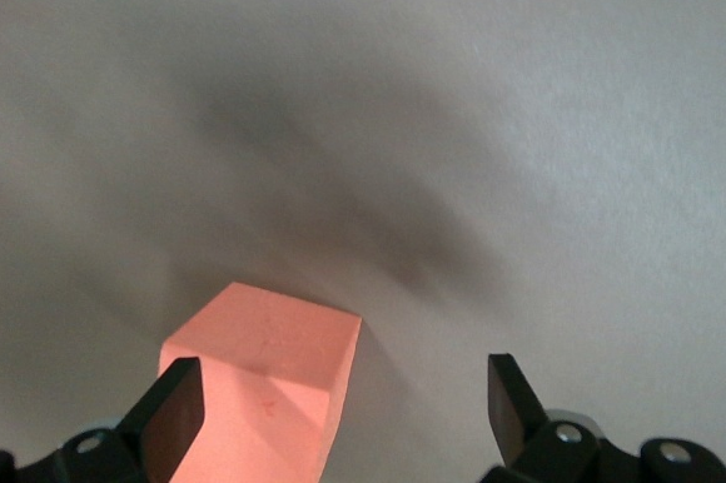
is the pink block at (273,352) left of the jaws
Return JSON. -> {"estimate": true}
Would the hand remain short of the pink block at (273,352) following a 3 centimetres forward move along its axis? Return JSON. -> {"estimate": false}
